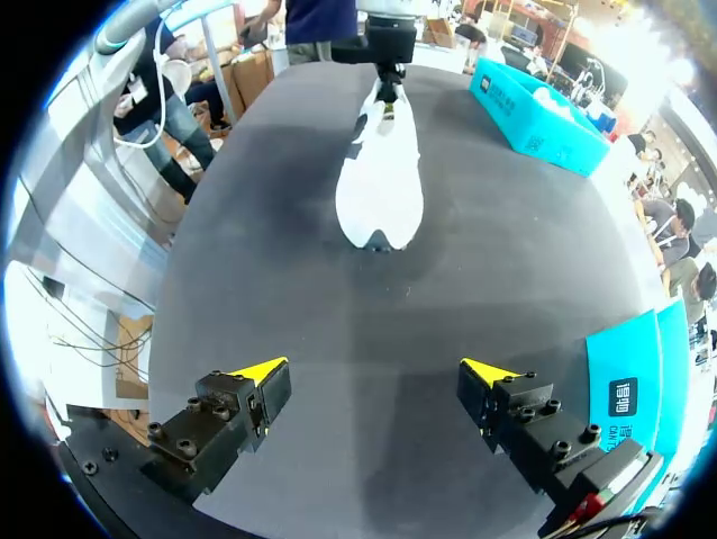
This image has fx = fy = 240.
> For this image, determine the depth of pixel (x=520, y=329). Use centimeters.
23.9 cm from the camera.
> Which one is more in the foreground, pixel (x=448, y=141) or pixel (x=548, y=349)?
pixel (x=548, y=349)
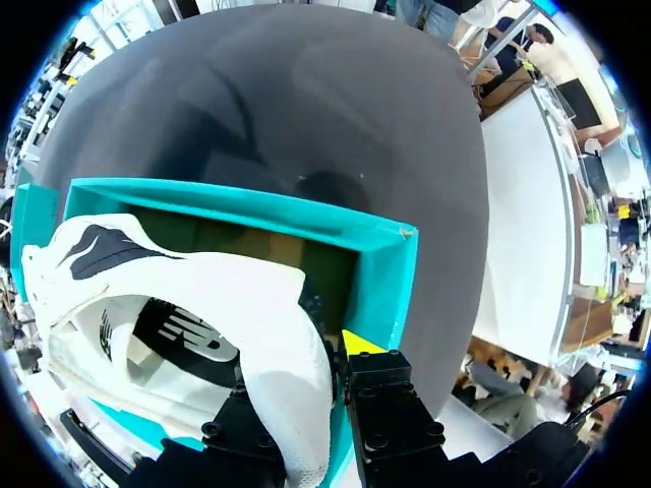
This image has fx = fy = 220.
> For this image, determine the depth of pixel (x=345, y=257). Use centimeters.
26.4 cm from the camera.
